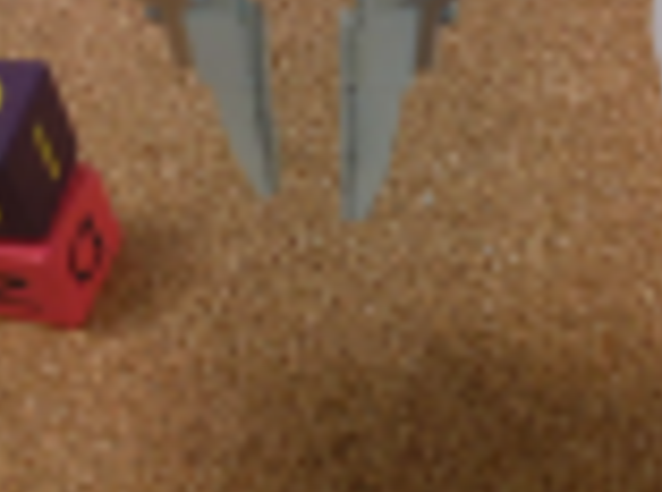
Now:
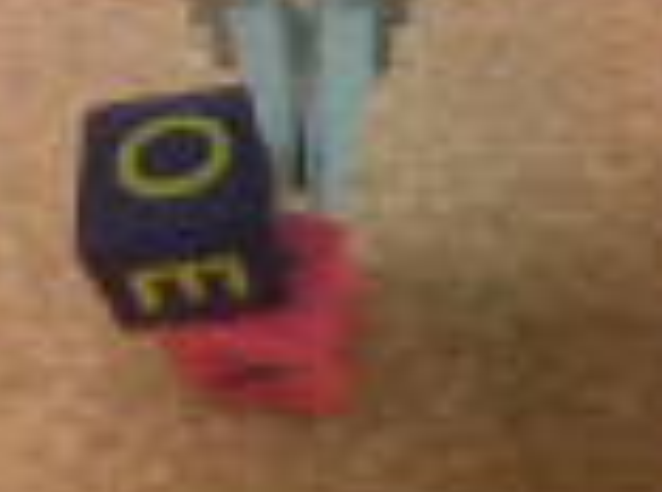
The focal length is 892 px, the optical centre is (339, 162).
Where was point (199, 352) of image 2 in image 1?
out of view
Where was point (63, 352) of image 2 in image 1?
out of view
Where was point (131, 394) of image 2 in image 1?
out of view
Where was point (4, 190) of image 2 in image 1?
out of view
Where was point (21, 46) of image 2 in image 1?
out of view
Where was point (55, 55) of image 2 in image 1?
out of view
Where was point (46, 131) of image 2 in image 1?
out of view
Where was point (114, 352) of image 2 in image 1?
out of view
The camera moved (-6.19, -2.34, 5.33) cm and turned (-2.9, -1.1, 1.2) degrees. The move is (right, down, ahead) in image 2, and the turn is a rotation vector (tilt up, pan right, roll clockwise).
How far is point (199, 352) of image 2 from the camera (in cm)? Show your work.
Match in image 1: out of view, so can't triangulate
Estimated depth ≈ 19.0 cm
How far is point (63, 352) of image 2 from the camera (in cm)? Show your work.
Match in image 1: out of view, so can't triangulate
Estimated depth ≈ 22.4 cm
